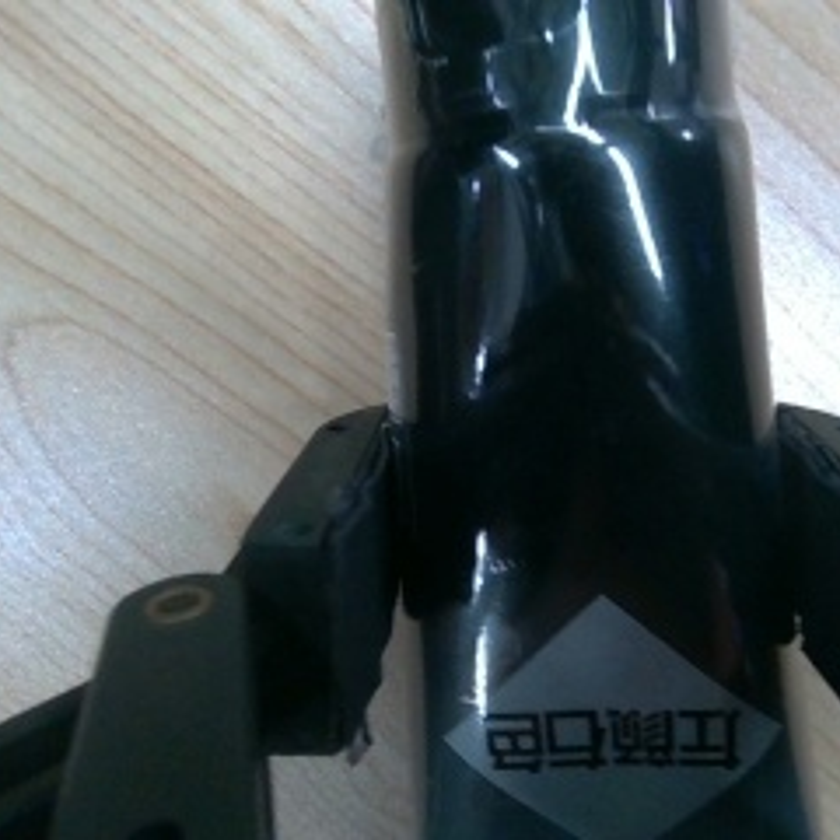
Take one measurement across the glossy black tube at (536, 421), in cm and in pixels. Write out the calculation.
Real size ≈ 4.0 cm
Endpoints: (402, 433), (769, 403)
Apparent size = √((769 - 402)² + (433 - 403)²) = 368 px
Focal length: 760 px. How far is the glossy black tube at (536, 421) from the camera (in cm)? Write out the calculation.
Depth = focal length × real size / apparent size = 760 × 4.0 / 368 = 8.3 cm
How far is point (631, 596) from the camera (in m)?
0.077
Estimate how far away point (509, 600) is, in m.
0.079
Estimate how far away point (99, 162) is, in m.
0.106
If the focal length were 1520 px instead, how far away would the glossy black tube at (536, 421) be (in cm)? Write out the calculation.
Depth = focal length × real size / apparent size = 1520 × 4.0 / 368 = 16.5 cm
